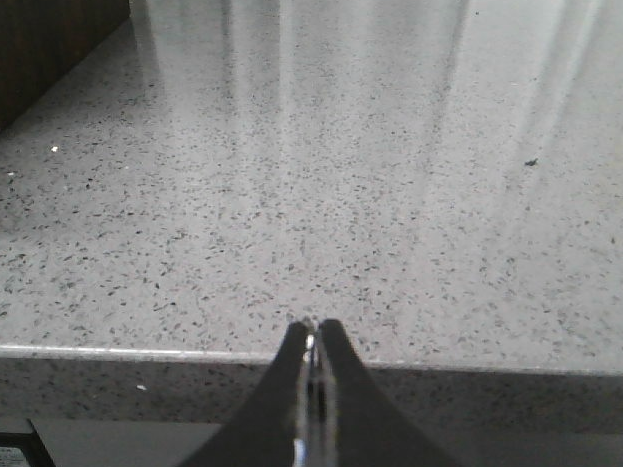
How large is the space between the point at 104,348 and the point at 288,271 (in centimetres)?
7.0

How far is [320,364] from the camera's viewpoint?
9.4 cm

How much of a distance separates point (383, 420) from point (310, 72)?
321 millimetres

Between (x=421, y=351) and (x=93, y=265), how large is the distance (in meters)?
0.13

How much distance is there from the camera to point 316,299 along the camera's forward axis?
183 mm

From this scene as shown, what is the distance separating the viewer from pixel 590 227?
0.741 ft

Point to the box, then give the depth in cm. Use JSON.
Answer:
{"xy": [41, 43], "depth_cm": 29.9}

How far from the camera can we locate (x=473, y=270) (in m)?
0.20

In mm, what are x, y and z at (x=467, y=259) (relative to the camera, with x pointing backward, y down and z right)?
(-205, 11, 65)

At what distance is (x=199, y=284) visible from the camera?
7.35 inches

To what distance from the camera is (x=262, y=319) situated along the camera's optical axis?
17.5 cm

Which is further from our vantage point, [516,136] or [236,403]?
[516,136]

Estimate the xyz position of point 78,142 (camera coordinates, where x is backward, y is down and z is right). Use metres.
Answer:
(-0.265, -0.049, -0.125)

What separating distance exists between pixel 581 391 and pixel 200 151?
0.668 ft

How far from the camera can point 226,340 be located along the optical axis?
0.547ft

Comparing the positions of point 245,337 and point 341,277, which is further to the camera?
point 341,277

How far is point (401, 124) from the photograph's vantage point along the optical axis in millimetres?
300

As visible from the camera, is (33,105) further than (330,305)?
Yes
